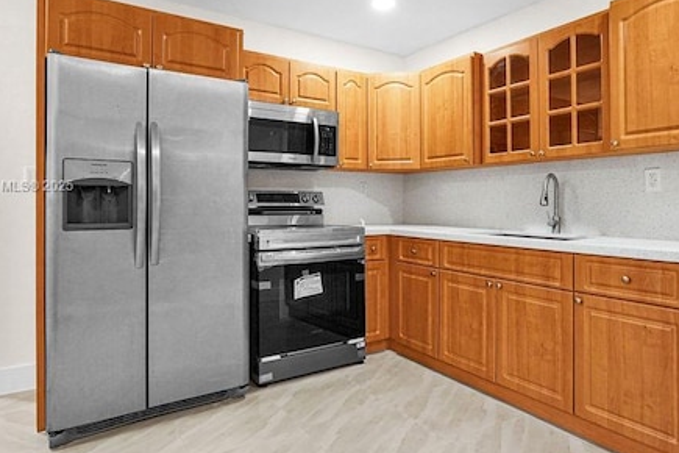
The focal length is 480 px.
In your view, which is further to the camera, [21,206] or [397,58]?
[397,58]

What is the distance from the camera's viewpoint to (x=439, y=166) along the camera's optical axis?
353cm

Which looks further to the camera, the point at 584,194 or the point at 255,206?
the point at 255,206

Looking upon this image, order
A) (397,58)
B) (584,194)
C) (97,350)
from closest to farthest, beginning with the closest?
(97,350) < (584,194) < (397,58)

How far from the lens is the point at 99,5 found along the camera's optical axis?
2.50m

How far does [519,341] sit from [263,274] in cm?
148

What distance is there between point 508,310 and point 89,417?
2.12 m

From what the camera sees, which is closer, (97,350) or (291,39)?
(97,350)

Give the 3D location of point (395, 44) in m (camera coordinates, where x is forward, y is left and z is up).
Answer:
(3.99, -0.49, 1.56)

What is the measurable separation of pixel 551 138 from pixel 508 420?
1.57 meters

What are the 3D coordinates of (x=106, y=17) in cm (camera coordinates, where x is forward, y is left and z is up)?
(252, 121, 110)

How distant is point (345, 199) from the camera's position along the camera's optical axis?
405 centimetres

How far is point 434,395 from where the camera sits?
281cm

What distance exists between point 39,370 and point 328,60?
2856 mm

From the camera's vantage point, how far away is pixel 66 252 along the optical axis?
7.64 ft

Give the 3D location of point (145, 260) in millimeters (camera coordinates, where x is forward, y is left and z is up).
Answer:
(2479, 951, -157)

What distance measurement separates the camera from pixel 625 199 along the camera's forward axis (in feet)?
8.67

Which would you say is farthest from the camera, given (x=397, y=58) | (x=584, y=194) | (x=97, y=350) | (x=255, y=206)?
(x=397, y=58)

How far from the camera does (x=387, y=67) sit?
167 inches

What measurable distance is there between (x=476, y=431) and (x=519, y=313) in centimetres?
62

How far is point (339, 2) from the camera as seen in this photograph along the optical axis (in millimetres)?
3160

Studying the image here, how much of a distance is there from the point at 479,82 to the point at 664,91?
1.31 m

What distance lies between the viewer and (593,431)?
221cm
